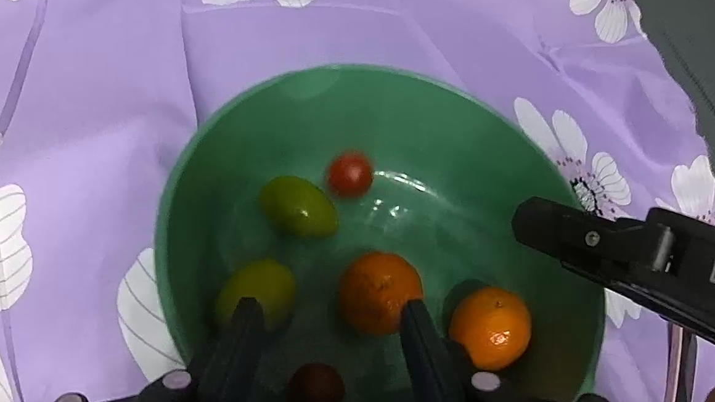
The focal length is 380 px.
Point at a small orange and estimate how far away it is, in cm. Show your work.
Position in the image: (377, 282)
Opposite edges: (352, 326), (403, 258)
Apparent size = √((403 - 352)² + (326 - 258)²) = 85 px
Real size ≈ 4.1 cm
Depth = focal length · real size / apparent size = 380 · 4.1 / 85 = 18.3 cm
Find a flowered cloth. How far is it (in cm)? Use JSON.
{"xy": [55, 20], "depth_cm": 28.1}
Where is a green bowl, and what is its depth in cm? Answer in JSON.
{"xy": [456, 171], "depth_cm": 22.9}
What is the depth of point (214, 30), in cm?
29.7
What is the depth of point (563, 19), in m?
0.463
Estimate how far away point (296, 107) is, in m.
0.192
